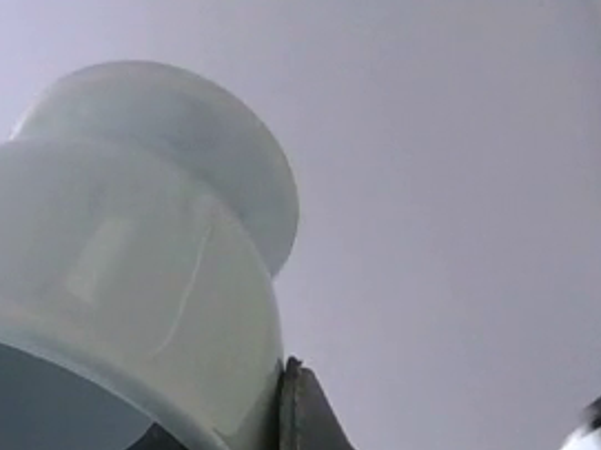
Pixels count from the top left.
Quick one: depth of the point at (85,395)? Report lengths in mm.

160 mm or so.

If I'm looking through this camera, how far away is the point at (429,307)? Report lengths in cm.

Approximately 84.7 cm.

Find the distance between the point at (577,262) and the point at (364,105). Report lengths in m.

About 0.264 m apart.

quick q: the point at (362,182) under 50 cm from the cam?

No.

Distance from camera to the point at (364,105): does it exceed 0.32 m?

Yes.

